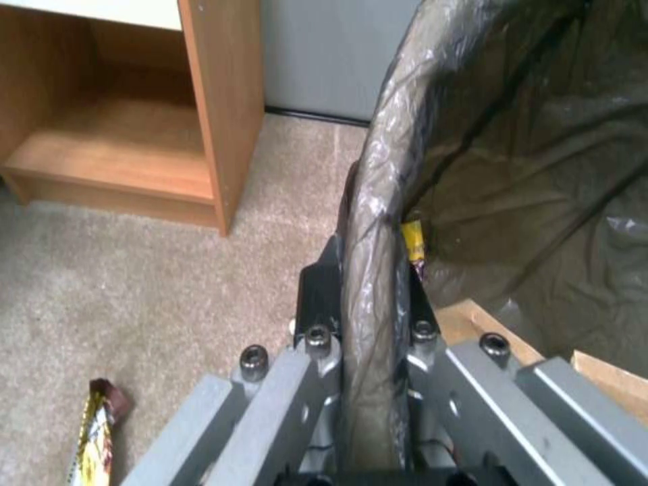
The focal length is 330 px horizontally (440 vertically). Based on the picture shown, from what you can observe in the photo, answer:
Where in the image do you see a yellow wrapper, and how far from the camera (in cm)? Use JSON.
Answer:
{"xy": [94, 435], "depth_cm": 42.1}

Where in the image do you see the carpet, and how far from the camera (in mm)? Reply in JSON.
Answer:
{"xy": [135, 269], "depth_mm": 571}

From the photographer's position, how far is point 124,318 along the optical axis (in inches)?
20.75

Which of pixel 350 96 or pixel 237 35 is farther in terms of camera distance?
pixel 350 96

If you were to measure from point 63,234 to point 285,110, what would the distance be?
491 millimetres

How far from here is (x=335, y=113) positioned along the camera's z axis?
0.800 metres

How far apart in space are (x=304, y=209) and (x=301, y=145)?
15.6cm

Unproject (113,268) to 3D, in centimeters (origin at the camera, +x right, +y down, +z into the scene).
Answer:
(-36.0, 2.7, 56.7)

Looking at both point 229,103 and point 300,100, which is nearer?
point 229,103

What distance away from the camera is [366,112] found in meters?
0.787

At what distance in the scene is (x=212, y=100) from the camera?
48.2 cm

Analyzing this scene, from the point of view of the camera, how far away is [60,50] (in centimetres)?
66.9

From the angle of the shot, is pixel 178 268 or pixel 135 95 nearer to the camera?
pixel 178 268

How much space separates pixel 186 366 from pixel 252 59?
0.439 meters

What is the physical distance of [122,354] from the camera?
1.637 feet

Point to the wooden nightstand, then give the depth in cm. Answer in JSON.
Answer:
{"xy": [217, 100], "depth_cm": 49.5}

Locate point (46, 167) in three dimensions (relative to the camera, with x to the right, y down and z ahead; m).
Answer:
(-0.489, -0.105, 0.580)

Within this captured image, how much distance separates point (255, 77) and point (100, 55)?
39.5 cm

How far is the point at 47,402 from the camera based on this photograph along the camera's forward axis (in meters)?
0.448

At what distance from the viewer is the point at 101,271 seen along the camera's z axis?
0.561 meters

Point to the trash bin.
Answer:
(377, 202)
